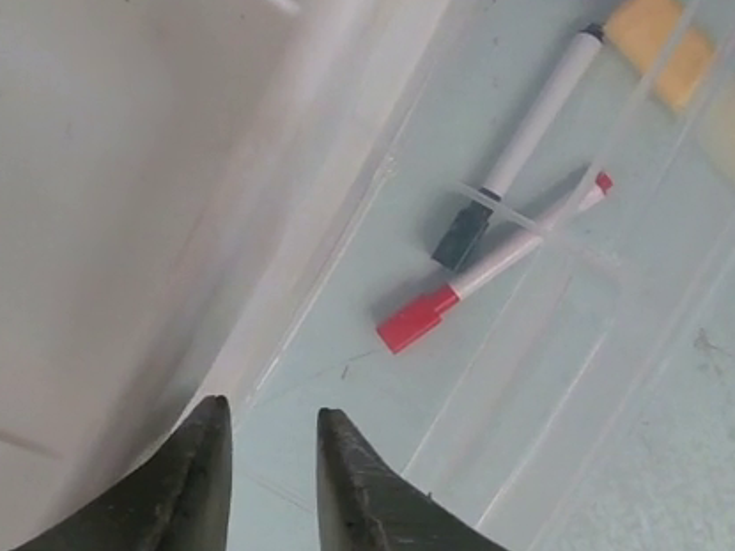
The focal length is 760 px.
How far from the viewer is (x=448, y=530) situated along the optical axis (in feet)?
0.28

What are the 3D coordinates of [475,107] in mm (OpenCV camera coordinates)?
(40, -65, 307)

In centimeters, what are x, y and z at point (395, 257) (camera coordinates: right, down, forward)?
(1.0, -0.7, 31.4)

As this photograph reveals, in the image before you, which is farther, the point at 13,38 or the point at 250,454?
the point at 250,454

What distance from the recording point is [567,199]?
0.31 meters

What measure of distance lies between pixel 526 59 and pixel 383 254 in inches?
3.60

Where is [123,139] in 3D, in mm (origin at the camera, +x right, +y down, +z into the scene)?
(-98, -54, 298)

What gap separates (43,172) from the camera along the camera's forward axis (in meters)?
0.30

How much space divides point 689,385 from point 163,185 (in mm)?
222

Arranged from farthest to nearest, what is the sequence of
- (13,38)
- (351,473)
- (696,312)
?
(696,312) > (13,38) > (351,473)

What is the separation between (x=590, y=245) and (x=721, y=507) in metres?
0.12

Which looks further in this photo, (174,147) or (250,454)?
(250,454)

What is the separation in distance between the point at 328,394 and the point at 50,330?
0.12 meters

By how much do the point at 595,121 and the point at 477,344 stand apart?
0.317 feet

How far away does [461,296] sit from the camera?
0.31 meters

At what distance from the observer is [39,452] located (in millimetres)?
307

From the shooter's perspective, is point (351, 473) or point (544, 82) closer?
point (351, 473)

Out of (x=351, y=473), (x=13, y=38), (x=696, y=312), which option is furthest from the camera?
(x=696, y=312)

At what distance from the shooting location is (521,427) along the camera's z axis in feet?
1.04

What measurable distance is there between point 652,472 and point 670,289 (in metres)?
0.07

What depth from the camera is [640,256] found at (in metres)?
0.31

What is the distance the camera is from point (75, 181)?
0.30 metres

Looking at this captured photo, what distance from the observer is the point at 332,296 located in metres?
0.32
